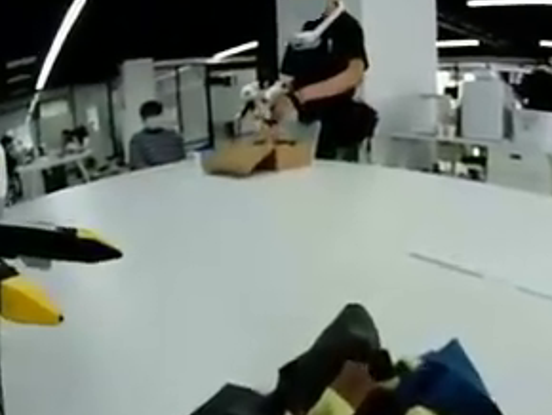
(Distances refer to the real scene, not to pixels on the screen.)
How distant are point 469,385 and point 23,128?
22.259 ft

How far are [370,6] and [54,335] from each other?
9.935 ft

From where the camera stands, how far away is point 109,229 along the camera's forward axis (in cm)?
88.7

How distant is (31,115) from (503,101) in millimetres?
6208

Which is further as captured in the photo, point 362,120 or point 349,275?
point 362,120

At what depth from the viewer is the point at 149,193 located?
1259 millimetres

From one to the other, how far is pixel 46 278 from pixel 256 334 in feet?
1.45

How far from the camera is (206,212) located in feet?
3.06

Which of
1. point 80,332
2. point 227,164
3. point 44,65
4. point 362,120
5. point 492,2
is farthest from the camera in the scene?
point 44,65

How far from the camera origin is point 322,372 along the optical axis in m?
0.24

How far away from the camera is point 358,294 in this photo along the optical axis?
474 mm

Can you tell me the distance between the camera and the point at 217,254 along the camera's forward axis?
0.66 meters

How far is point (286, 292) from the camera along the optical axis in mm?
497

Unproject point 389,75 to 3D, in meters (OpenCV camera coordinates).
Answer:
(0.837, -1.047, 2.927)

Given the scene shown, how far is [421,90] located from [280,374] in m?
3.32

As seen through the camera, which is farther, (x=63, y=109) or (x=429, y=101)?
(x=63, y=109)

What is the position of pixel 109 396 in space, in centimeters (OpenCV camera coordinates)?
(-15.9, 16.5, 31.9)

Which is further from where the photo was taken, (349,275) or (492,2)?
(492,2)

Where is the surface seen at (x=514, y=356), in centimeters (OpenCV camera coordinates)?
(22.4, 13.6, 31.3)

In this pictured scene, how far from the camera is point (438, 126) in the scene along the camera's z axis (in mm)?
2564

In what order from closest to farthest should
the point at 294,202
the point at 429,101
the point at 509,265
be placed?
1. the point at 509,265
2. the point at 294,202
3. the point at 429,101

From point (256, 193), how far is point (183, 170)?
0.72 m

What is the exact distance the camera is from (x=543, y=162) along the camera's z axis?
6.445ft
